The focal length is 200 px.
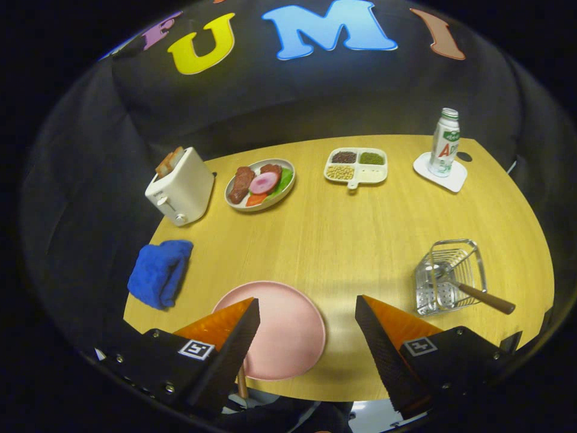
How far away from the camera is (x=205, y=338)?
0.251 ft

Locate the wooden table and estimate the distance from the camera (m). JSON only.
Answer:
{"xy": [352, 240], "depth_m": 0.339}

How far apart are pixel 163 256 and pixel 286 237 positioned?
282 mm

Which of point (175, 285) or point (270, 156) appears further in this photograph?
point (270, 156)

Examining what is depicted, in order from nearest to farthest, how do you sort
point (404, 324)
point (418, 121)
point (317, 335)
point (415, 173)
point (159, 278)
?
1. point (404, 324)
2. point (317, 335)
3. point (159, 278)
4. point (415, 173)
5. point (418, 121)

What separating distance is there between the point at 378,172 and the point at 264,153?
1.410ft

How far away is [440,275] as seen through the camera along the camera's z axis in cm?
22.2

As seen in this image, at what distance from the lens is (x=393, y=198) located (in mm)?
377

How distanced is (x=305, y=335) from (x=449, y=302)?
0.226 meters

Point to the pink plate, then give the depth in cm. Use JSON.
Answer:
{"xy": [286, 331], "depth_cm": 25.1}

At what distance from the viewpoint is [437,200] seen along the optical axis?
333 millimetres

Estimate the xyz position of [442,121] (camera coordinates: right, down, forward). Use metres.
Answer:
(0.311, -0.237, 0.267)

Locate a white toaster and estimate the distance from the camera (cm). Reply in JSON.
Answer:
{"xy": [181, 187], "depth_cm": 43.9}

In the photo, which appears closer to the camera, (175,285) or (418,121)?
(175,285)

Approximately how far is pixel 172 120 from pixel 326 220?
781 millimetres

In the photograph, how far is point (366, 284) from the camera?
274 mm

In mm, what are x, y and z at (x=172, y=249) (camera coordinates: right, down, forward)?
(-276, 84, 400)

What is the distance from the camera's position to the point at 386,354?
0.065 meters

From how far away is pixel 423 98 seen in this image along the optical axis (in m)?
0.386

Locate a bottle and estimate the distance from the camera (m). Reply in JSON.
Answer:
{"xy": [445, 142], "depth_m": 0.292}

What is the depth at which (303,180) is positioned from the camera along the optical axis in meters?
0.506

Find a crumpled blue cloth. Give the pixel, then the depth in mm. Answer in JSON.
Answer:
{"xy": [160, 273], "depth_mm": 338}

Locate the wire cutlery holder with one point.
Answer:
(451, 276)
